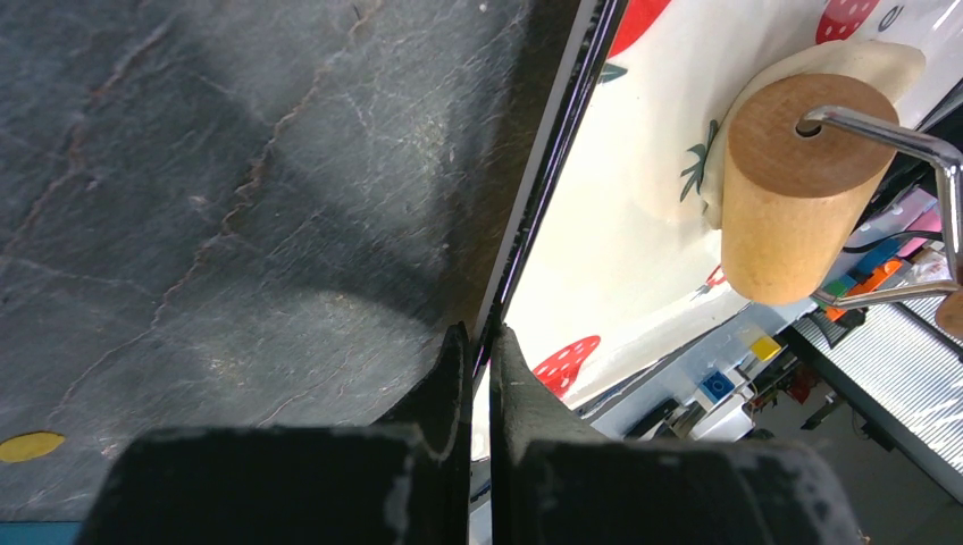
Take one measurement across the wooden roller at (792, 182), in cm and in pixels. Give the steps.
Real size ≈ 4.4 cm
Opposite edges: (726, 145), (856, 219)
Size in pixels = √((856 - 726)² + (219 - 145)²) = 150 px
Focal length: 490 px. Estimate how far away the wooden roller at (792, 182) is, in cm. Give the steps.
Depth = focal length × real size / size in pixels = 490 × 4.4 / 150 = 14.4 cm
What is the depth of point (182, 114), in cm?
6.6
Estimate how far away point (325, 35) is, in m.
0.070
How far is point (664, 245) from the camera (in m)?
0.204
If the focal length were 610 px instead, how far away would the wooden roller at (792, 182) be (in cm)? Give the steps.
Depth = focal length × real size / size in pixels = 610 × 4.4 / 150 = 17.9 cm
